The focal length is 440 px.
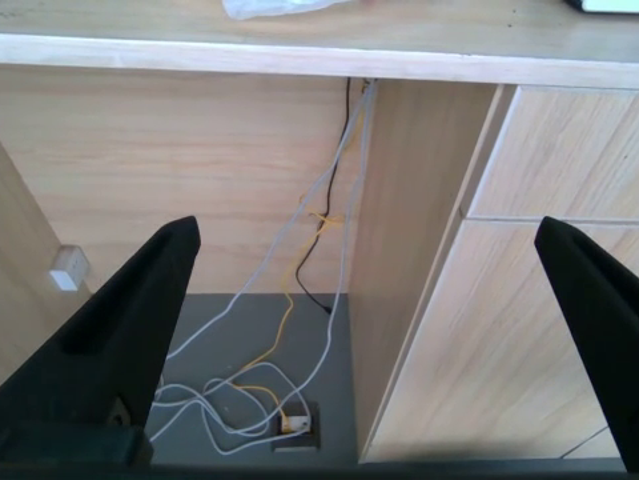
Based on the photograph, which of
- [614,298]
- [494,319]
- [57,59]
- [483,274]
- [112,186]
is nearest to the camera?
[614,298]

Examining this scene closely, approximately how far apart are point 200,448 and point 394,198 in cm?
75.7

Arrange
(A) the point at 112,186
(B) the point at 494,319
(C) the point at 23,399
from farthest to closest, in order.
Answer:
(A) the point at 112,186 → (B) the point at 494,319 → (C) the point at 23,399

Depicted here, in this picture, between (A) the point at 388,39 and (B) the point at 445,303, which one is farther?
(B) the point at 445,303

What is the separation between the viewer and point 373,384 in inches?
30.71

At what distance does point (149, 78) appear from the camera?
0.79 m

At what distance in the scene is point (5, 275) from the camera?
92.6 centimetres

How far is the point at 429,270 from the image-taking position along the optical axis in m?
0.46

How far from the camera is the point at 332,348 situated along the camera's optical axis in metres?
1.15

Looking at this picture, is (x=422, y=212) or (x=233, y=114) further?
(x=233, y=114)

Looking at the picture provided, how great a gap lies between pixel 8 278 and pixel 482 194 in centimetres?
97.6

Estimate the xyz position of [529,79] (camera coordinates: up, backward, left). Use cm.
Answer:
(10.8, -29.0, -14.1)

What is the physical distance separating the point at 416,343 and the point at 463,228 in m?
0.20

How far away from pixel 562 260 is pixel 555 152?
0.873 ft

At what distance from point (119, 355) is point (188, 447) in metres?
1.06

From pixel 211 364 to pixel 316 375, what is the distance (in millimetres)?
270

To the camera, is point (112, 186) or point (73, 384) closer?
point (73, 384)

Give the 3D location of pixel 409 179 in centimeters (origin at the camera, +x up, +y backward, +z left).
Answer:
(7.5, -54.7, -11.3)

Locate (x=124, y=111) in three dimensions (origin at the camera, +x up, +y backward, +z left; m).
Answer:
(0.241, -0.840, 0.366)

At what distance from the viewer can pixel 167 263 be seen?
0.11 meters

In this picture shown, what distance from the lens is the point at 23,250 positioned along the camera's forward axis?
0.97 metres

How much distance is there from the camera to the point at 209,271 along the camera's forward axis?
1.19m

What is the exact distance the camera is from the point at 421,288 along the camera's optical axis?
0.49 metres
